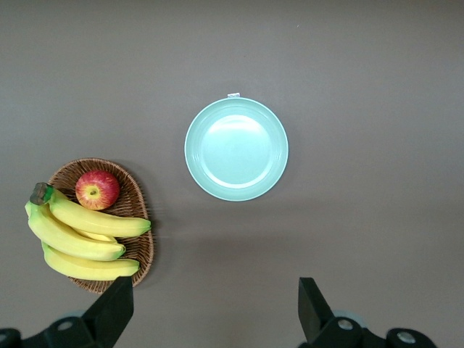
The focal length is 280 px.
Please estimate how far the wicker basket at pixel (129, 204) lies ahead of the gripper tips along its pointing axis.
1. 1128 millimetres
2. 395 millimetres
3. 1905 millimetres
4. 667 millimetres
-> 2
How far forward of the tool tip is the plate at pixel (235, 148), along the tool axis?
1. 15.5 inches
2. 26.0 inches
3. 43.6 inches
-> 1
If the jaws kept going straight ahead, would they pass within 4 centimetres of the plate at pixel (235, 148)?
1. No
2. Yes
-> 1
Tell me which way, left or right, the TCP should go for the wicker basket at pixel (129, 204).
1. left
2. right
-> 1
